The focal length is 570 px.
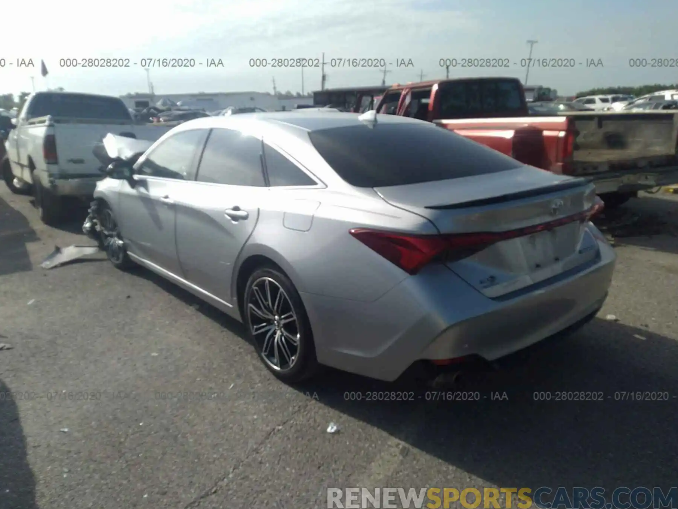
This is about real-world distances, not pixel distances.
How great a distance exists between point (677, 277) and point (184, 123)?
481 cm

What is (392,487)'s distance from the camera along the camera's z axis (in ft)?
8.94

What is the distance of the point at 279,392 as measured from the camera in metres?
3.58

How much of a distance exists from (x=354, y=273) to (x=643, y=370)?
2.15m

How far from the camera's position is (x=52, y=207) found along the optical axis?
8.20 m

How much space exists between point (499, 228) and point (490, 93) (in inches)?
280

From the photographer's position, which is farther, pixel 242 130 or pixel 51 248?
pixel 51 248

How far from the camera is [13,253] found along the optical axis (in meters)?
7.02

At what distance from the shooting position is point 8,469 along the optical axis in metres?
2.91

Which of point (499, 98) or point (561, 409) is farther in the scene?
point (499, 98)

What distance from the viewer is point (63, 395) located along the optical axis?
3.61m

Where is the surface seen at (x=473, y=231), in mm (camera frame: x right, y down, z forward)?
(646, -108, 2732)

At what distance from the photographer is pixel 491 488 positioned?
8.83 ft

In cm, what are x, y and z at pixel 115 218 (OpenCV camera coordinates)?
(-225, -36, 569)

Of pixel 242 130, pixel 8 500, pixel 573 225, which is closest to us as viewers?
pixel 8 500

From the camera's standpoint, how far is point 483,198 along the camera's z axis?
2.91m

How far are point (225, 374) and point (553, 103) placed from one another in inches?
813

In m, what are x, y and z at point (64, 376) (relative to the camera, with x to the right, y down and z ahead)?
(-1.87, 0.83, 3.85)

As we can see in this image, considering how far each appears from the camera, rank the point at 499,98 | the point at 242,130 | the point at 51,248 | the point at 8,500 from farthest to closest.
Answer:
the point at 499,98
the point at 51,248
the point at 242,130
the point at 8,500

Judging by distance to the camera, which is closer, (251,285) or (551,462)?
(551,462)

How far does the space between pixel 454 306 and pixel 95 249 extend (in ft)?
18.2

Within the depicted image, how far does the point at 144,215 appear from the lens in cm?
502

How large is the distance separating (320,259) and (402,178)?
711 mm
